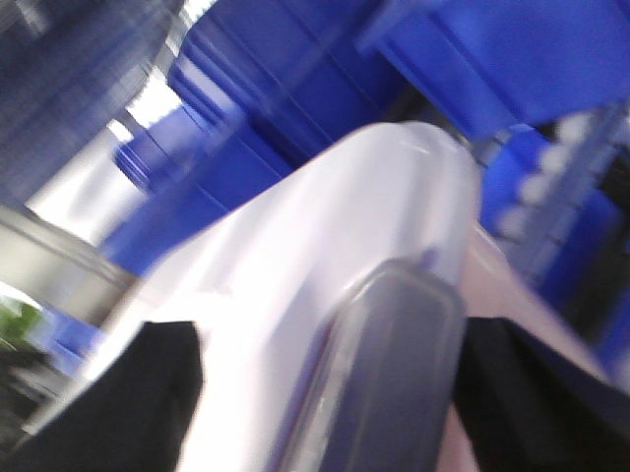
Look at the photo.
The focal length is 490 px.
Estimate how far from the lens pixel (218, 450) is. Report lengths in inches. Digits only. 5.5
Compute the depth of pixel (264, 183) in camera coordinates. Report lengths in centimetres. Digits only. 72.3
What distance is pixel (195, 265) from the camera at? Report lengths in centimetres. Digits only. 29.9
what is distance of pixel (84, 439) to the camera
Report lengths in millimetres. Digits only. 71
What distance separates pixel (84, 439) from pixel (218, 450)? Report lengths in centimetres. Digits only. 7.7
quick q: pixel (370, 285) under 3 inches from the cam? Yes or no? no
